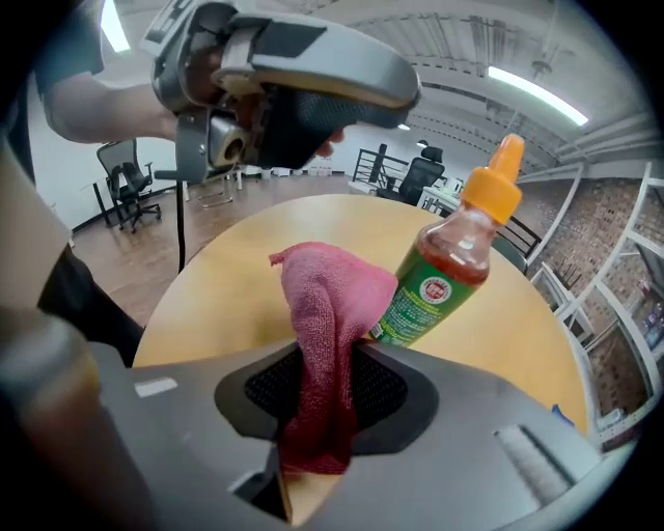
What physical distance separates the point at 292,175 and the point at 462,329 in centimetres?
447.5

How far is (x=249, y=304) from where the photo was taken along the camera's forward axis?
0.152 m

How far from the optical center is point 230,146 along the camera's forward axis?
8.6cm

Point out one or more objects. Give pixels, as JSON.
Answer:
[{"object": "cloth", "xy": [331, 310]}, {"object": "bottle", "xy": [447, 270]}]

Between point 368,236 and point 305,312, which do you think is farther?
point 368,236

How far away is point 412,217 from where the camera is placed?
47.4 centimetres

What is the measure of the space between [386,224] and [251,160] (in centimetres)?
34.0

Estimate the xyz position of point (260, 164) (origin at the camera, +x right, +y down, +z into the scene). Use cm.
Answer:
(-6.2, -8.6, 12.0)

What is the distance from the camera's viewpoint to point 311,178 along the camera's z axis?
12.820 feet

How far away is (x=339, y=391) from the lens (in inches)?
3.04

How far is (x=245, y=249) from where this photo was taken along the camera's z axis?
21.3cm

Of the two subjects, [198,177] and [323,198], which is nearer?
[198,177]

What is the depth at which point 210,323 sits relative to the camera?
12.7 centimetres

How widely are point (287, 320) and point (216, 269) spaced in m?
0.118

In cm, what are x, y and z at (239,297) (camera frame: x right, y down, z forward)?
(-10.0, 4.0, 15.5)

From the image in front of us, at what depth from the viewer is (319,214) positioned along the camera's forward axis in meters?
0.344

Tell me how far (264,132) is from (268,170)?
3756 mm

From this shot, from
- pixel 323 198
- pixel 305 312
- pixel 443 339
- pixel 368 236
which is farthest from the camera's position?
pixel 323 198
